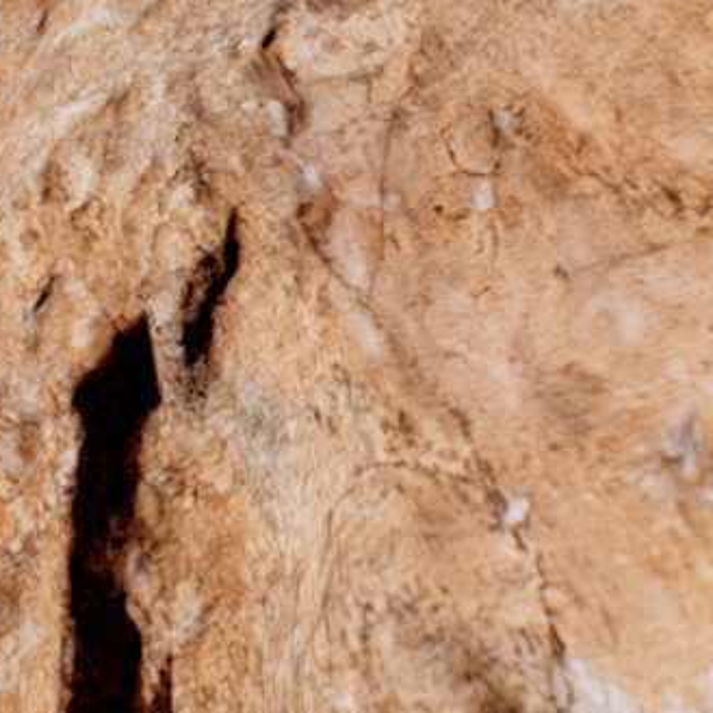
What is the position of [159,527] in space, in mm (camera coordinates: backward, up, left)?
(-14228, -3271, 3932)

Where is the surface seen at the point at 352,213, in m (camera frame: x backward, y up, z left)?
(-13.59, 2.90, 0.10)

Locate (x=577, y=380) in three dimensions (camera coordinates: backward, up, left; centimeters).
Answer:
(-1127, -28, -342)

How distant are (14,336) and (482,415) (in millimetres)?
10157

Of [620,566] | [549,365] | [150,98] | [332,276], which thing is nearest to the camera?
[620,566]

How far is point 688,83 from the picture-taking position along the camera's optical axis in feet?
42.2

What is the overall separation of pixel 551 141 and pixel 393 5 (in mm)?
5013

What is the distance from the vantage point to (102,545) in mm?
13908

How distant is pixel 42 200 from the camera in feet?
49.2

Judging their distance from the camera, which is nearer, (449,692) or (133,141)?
(449,692)

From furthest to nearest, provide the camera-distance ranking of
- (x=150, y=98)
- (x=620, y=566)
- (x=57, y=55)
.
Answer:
1. (x=57, y=55)
2. (x=150, y=98)
3. (x=620, y=566)

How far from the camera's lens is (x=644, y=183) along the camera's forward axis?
12.7 meters

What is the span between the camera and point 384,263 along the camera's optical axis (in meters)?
13.2

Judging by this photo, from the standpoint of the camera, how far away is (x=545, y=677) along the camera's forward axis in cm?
1006

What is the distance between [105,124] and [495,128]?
28.9 feet

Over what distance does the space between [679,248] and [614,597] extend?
599cm

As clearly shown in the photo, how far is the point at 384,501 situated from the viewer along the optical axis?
11103 millimetres

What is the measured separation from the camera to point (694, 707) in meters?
9.54

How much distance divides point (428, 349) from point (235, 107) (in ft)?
22.9

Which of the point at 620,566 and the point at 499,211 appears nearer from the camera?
the point at 620,566

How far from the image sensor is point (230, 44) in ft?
52.1

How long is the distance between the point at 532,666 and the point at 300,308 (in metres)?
6.62
